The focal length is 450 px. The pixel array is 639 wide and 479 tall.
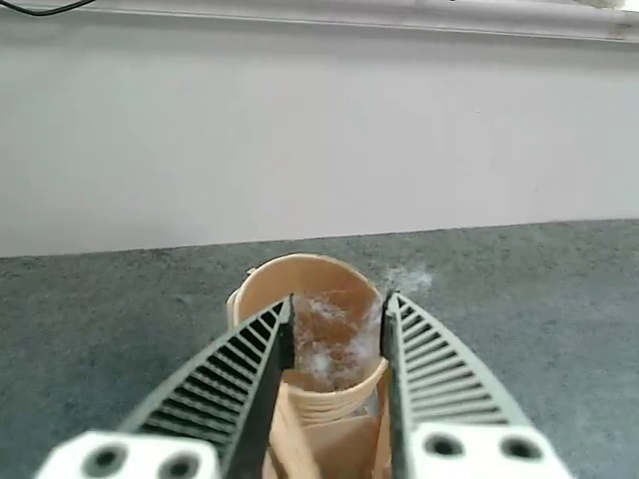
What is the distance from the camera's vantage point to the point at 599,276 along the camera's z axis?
0.516 metres

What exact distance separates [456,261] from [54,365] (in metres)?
0.405

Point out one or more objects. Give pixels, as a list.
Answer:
- top paper cup (329, 344)

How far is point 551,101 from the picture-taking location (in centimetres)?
45.9

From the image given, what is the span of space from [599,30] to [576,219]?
0.866 feet

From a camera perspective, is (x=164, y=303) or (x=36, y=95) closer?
(x=36, y=95)

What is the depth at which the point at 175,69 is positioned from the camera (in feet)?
1.177

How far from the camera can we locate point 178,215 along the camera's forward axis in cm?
45.5

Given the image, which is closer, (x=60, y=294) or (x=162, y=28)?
(x=162, y=28)

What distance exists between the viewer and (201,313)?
1.380 feet

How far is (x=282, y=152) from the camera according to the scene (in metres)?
0.431

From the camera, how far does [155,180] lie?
42.3 centimetres

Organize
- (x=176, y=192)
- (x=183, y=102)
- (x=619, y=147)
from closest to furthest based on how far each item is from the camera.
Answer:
(x=183, y=102) → (x=176, y=192) → (x=619, y=147)

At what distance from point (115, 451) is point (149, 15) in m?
0.330

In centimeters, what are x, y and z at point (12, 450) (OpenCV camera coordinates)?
(-21.3, 14.6, 31.1)

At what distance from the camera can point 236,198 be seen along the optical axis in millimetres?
456

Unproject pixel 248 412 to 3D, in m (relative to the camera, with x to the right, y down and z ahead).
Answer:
(-0.014, 0.034, 0.089)

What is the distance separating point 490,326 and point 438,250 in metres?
0.114
